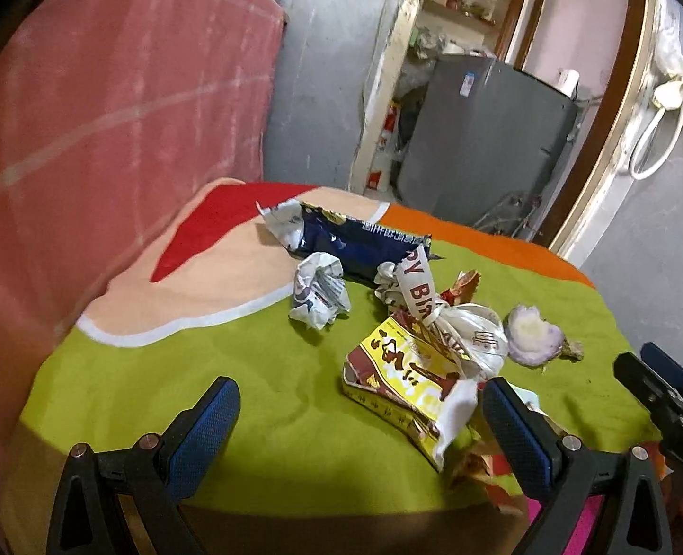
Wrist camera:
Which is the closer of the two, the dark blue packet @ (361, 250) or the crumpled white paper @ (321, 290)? The crumpled white paper, it seems.
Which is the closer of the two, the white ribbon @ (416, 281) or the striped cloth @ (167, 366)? The striped cloth, it seems.
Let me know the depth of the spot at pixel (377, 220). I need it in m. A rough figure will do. I'd say 0.26 m.
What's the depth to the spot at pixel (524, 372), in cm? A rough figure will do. Roughly 17 cm from the viewpoint.
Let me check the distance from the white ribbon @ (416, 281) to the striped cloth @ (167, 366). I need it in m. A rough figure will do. About 0.13 m.
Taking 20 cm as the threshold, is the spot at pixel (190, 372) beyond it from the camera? nope
